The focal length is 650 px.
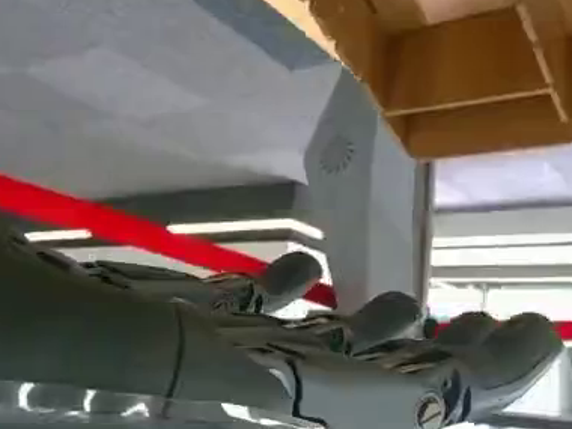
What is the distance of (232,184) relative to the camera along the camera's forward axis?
373.9 centimetres

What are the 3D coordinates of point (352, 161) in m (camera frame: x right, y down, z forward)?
(0.153, -0.119, 1.453)

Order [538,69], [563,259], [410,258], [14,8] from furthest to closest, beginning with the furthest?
[563,259]
[14,8]
[410,258]
[538,69]

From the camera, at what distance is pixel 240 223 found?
3.70 m

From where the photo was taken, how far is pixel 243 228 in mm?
3681

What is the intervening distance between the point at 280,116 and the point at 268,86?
27.1 centimetres

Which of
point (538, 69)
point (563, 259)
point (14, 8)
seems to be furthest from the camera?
point (563, 259)

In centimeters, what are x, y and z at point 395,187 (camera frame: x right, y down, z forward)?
(25.7, -6.3, 150.0)

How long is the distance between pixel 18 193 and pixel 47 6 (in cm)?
137.8

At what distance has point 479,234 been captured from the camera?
3.55 m

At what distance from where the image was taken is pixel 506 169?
2.94 m

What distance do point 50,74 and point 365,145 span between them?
1.63 meters

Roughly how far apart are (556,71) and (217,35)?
1.91 metres

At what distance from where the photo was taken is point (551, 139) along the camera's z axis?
31.7 centimetres

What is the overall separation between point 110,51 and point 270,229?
4.907 ft

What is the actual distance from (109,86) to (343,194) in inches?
59.47

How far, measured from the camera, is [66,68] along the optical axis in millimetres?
2531

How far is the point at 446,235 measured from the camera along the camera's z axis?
365.6 cm

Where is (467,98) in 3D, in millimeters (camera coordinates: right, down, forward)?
(94, -60, 325)

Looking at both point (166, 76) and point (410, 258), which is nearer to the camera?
point (410, 258)

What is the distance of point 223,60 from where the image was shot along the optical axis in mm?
2275

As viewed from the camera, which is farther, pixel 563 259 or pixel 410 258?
pixel 563 259
